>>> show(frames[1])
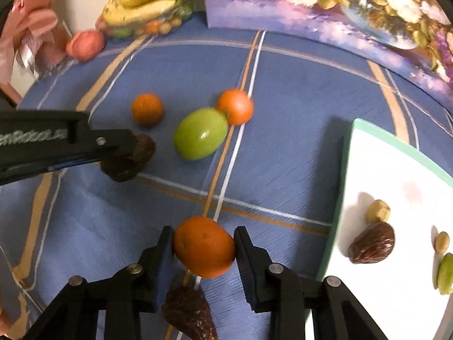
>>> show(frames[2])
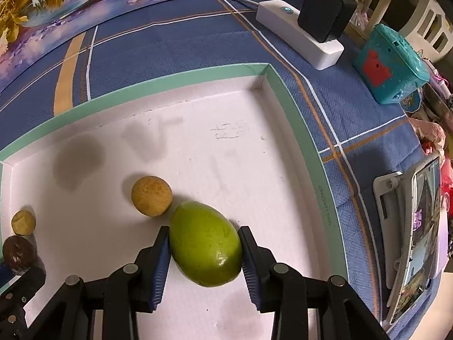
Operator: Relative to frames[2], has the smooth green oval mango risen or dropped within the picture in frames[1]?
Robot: Risen
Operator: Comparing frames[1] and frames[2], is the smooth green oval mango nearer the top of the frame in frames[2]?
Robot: No
